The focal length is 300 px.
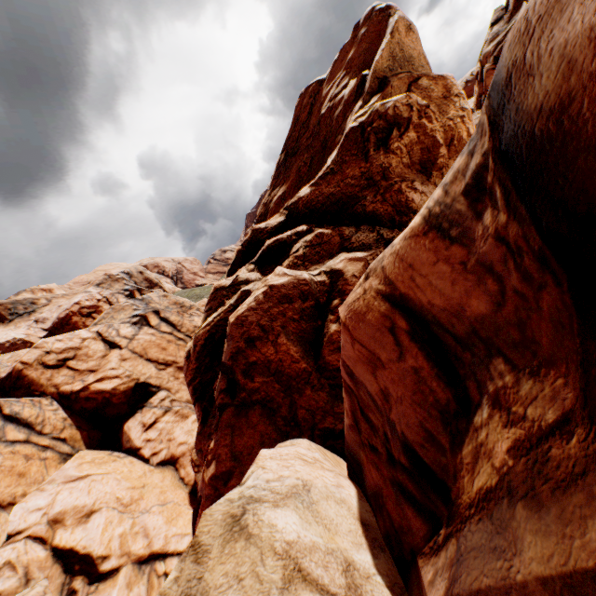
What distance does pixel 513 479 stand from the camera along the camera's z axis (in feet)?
9.95

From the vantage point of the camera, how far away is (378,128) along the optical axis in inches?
488

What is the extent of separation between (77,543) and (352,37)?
100 feet

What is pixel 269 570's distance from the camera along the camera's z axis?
404 cm

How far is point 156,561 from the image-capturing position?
13.6m

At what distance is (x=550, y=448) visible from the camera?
2.81m

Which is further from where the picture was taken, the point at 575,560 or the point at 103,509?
the point at 103,509

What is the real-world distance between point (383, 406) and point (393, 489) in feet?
4.47

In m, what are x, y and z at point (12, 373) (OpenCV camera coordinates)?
(-21.03, 5.59, 21.95)

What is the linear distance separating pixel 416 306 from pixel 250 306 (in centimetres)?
577

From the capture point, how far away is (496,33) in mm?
26531

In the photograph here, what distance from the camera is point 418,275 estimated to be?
4.99 meters

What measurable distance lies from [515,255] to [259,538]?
515 centimetres

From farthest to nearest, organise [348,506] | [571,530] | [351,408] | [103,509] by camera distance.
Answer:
[103,509] > [351,408] > [348,506] > [571,530]

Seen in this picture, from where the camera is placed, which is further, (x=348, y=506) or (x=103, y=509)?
(x=103, y=509)

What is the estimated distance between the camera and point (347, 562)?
4609 mm

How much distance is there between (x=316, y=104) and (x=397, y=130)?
957 centimetres

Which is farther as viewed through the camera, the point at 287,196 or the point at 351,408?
the point at 287,196

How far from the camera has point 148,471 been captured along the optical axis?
1922cm

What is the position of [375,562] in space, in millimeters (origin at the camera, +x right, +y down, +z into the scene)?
(1278, 4340, 4898)

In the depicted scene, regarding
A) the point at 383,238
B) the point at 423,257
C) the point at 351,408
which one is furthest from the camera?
the point at 383,238

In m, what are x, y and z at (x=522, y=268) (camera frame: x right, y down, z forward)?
(2.50, -0.33, 3.31)

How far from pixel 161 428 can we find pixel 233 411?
51.1ft
